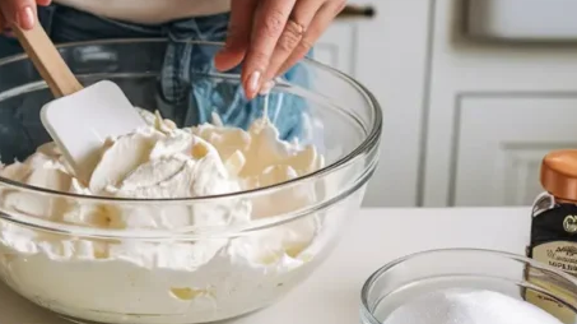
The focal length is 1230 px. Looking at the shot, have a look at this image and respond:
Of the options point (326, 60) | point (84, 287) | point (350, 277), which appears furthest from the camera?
point (326, 60)

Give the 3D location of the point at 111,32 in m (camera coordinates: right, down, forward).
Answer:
(-0.16, -0.12, 1.12)

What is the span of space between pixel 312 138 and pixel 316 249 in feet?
0.73

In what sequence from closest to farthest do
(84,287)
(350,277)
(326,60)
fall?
(84,287), (350,277), (326,60)

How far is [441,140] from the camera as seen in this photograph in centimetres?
195

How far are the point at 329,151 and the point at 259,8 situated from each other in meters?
0.17

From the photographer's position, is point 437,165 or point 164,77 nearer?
point 164,77

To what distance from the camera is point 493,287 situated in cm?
88

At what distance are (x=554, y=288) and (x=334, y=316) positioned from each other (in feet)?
0.50

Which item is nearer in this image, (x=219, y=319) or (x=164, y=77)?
(x=219, y=319)

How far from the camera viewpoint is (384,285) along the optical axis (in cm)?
86

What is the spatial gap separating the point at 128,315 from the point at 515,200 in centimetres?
126

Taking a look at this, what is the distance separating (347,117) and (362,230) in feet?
0.31

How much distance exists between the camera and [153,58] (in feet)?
3.54

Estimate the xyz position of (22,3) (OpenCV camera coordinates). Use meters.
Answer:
(-0.18, -0.11, 0.83)

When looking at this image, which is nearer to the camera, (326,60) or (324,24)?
(324,24)

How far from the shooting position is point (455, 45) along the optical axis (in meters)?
1.88

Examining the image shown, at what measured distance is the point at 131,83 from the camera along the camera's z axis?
1.07 meters

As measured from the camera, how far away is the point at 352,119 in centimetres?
100

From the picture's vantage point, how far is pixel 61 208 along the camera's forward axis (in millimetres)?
786

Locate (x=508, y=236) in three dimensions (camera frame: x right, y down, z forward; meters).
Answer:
(0.18, 0.06, 1.02)

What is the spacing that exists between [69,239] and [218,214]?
10cm

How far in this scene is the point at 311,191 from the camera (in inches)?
32.1
